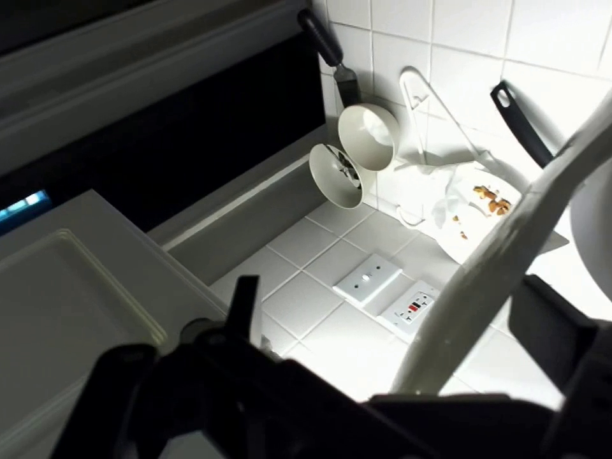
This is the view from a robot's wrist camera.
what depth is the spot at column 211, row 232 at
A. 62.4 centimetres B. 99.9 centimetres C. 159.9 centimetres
B
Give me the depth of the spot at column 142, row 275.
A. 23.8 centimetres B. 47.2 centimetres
B
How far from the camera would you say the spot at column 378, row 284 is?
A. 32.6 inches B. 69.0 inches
A
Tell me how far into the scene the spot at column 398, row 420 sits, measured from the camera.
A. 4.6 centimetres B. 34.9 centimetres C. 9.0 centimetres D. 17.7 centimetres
C
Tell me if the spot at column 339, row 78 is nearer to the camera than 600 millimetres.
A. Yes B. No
B
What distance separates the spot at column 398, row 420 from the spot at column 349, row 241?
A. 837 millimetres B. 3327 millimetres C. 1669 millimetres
A
